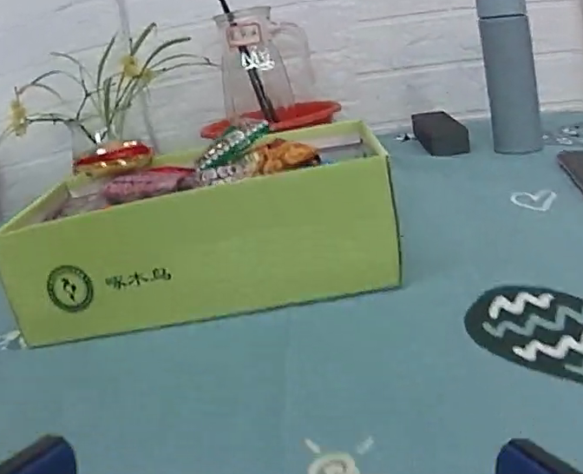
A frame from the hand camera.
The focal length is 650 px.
[request] whats closer to the camera point <30, 95> or point <185, 231>
[reply] point <185, 231>
[request] Tell me the distance from the camera to point <202, 174>.
[reply] 45.4 centimeters
[request] Give me the depth of point <310, 64>.
[reply] 82.7 centimeters
[request] distance from camera to point <366, 278>?
[reply] 42.4 centimeters
[request] How far away from the viewer does point <328, 270> sit?
[reply] 42.2 centimeters
[request] How far back from the lens is point <151, 14>?
[reply] 90.4 centimeters
